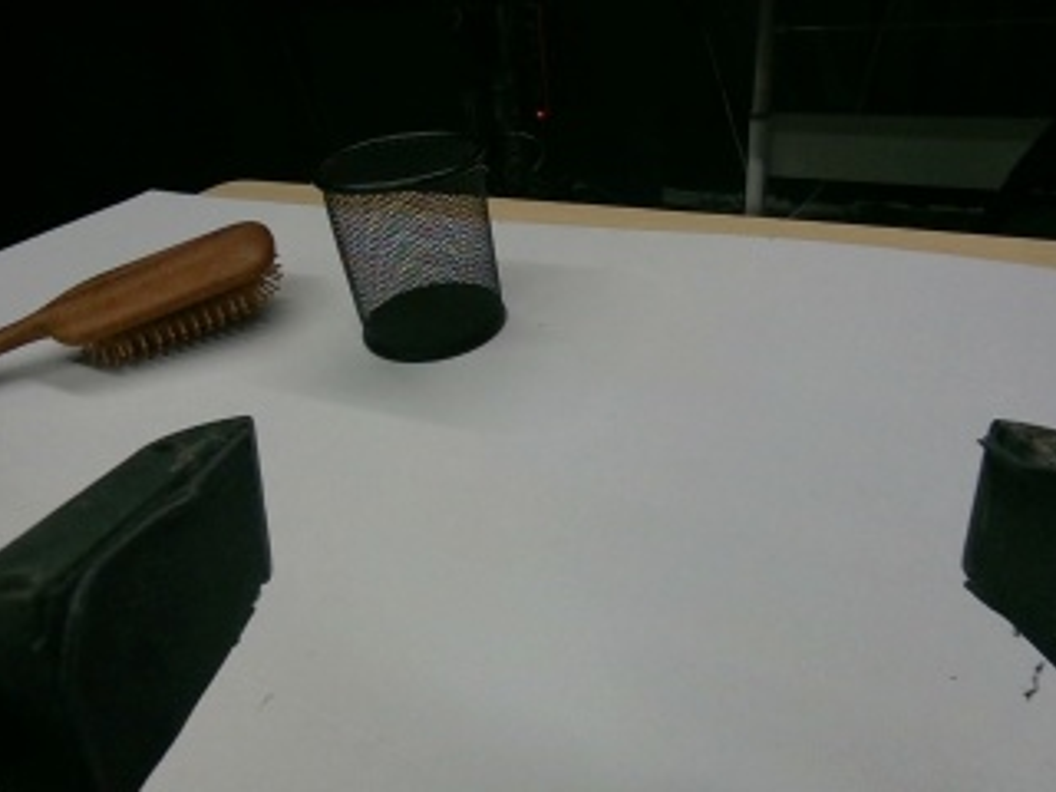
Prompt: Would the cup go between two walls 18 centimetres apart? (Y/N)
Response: Y.

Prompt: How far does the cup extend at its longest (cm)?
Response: 12.7

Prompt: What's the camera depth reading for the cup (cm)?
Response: 32.9

